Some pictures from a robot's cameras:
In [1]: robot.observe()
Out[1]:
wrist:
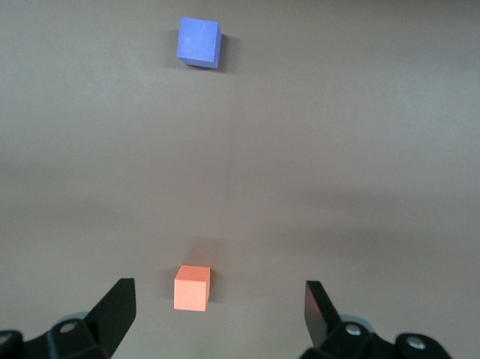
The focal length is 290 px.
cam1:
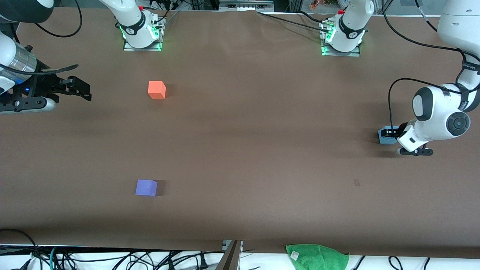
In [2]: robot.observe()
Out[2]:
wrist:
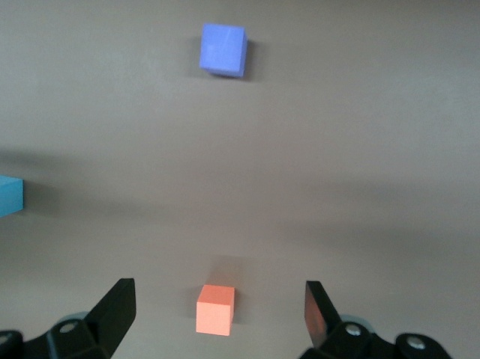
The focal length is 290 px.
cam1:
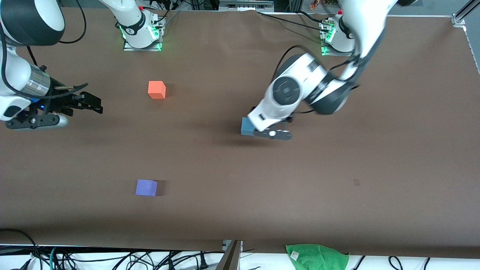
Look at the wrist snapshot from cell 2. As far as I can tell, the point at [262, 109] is 48.5 cm from the camera.
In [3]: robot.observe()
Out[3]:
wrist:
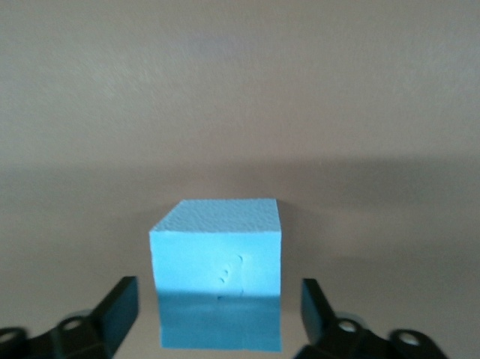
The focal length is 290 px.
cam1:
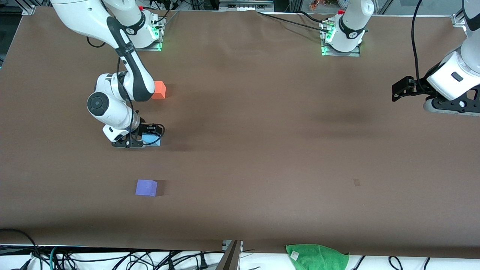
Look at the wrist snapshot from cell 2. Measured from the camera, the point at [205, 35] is 41.3 cm away.
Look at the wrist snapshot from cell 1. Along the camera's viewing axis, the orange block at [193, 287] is 54.4 cm out.
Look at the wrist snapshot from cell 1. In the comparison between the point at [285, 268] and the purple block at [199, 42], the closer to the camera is the purple block at [199, 42].
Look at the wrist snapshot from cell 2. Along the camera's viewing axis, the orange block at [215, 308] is 51.1 cm out.
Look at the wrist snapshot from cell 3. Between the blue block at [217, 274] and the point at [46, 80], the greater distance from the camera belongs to the point at [46, 80].
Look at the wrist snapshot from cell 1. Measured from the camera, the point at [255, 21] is 50.0 cm away.
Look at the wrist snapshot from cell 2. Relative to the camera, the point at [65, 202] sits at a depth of 55.5 cm.
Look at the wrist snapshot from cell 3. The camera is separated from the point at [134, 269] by 20.0 cm.
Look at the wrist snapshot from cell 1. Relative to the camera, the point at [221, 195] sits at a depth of 56.5 cm.
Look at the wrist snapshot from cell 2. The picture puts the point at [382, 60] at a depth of 45.2 cm.
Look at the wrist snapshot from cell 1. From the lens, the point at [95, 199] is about 57.1 cm away.
